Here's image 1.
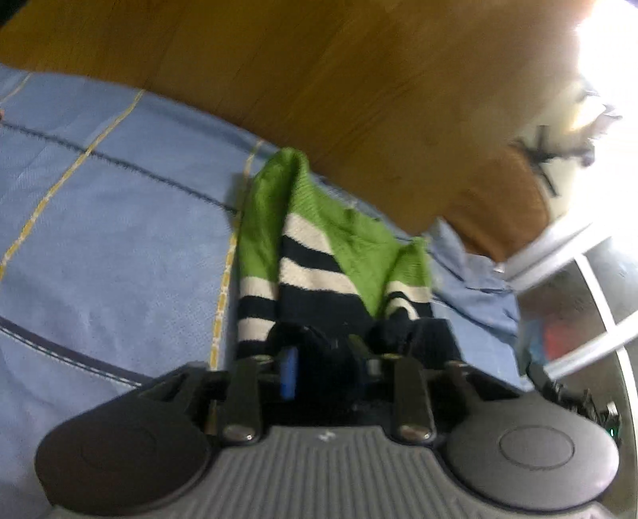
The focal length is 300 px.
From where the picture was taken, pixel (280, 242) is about 228 mm away.
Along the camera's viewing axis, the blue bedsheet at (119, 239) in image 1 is 165 mm out.
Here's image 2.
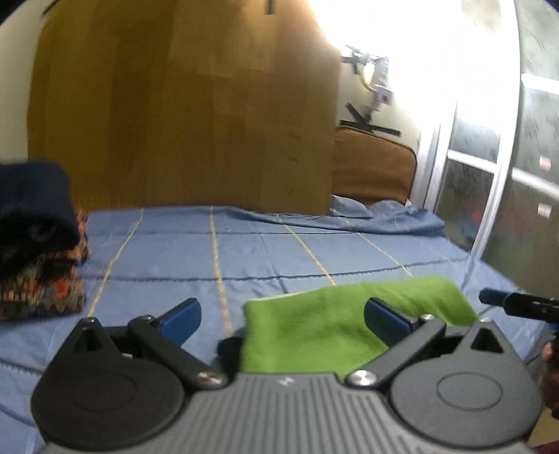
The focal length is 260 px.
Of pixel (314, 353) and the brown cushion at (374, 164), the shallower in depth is pixel (314, 353).
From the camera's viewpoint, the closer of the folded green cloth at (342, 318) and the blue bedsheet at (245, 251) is the folded green cloth.
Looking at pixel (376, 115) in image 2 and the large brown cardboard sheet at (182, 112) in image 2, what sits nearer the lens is the large brown cardboard sheet at (182, 112) in image 2.
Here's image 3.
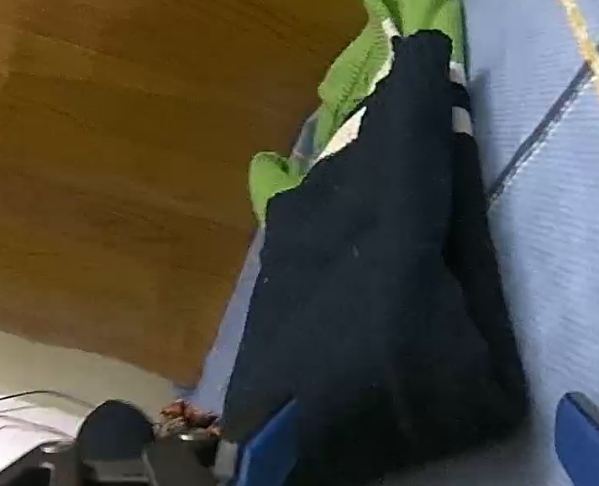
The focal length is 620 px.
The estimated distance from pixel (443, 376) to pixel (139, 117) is 473 mm.
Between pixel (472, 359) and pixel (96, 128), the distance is 503 mm.
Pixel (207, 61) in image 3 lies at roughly 520 mm from the camera.
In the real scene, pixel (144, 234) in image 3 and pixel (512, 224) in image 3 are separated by 545 mm, point to point.
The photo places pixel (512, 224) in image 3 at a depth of 184 mm.
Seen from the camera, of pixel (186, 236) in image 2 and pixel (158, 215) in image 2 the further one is pixel (158, 215) in image 2.
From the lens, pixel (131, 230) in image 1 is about 174 mm away.
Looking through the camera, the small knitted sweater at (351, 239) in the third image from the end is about 316 mm away.
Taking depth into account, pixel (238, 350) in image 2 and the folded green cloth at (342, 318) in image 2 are 101 mm apart.
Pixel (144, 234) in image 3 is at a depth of 675 mm.
